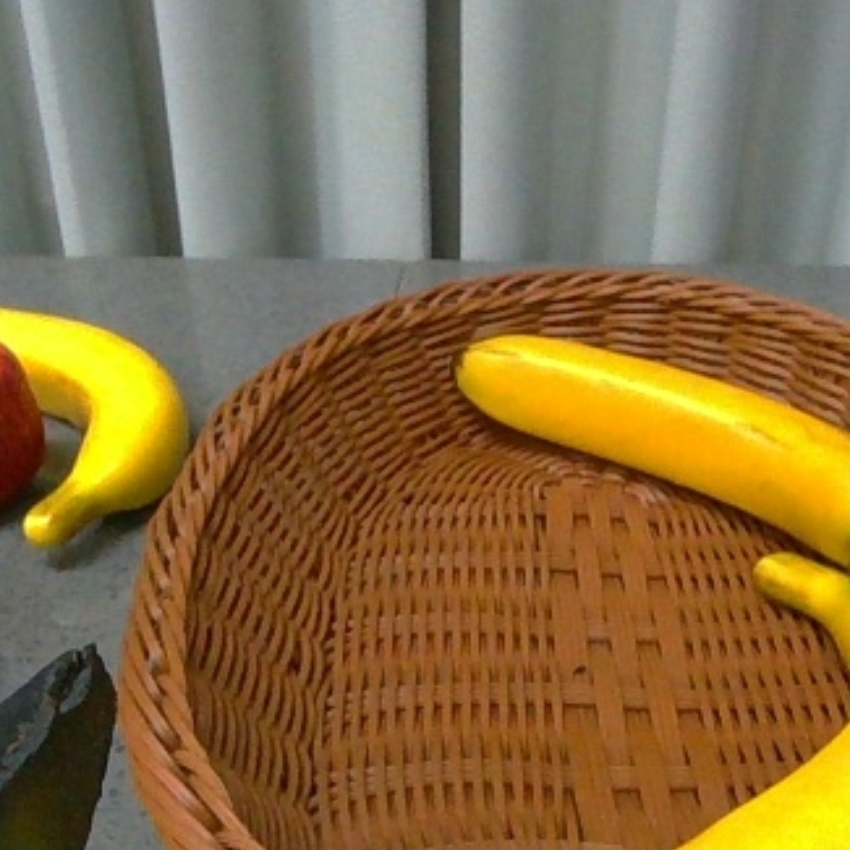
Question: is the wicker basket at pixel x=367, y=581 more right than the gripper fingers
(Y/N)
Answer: N

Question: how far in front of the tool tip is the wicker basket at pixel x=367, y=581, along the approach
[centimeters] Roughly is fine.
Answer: 19 cm

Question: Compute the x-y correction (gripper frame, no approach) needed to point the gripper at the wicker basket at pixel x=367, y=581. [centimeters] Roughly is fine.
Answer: 2 cm left and 14 cm down

